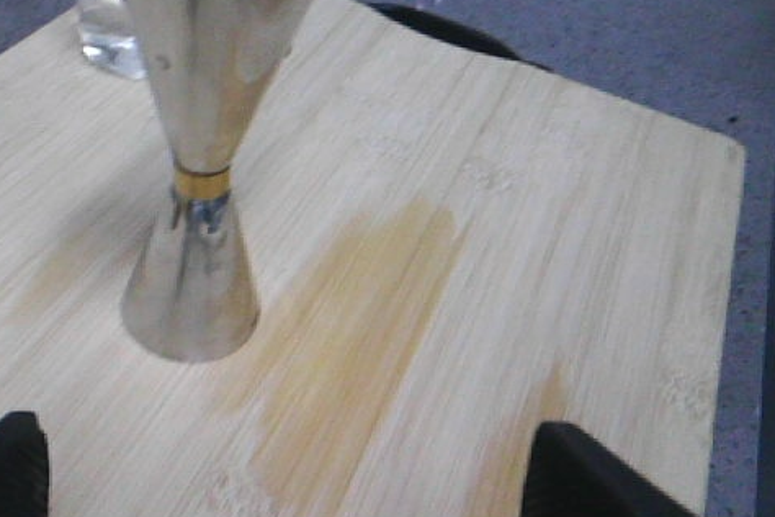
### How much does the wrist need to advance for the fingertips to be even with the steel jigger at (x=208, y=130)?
8.1 cm more.

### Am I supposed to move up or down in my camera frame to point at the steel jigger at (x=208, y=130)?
Up from the camera's view.

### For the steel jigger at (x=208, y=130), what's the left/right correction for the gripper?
About 1.8 cm to the left, I think.

